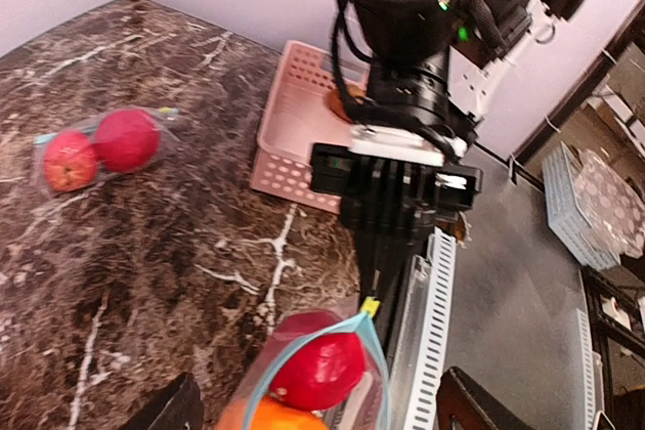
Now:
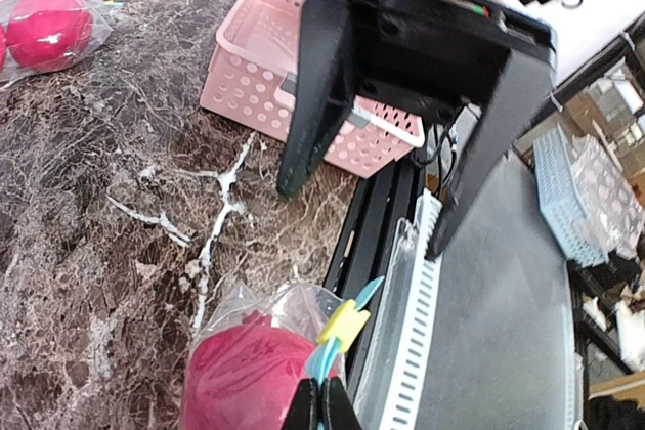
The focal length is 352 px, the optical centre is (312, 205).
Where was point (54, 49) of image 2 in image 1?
[137, 159]
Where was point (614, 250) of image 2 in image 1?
[623, 252]
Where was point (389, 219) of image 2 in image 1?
[406, 258]
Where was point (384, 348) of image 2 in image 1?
[406, 356]
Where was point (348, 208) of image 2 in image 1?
hidden
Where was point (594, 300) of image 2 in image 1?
[611, 300]
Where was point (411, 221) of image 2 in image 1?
[424, 257]
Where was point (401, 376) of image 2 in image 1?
[422, 376]
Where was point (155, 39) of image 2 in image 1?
[206, 134]
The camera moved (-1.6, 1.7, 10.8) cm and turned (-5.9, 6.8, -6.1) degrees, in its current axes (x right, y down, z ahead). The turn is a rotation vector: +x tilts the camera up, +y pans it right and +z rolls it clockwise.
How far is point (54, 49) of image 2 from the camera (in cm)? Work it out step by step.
Same point in image 1: (137, 159)
Lens distortion: too large to triangulate
Depth ≈ 20.5 cm
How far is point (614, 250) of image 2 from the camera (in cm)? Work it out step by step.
Same point in image 1: (623, 252)
Lens distortion: too large to triangulate
Depth ≈ 49.6 cm
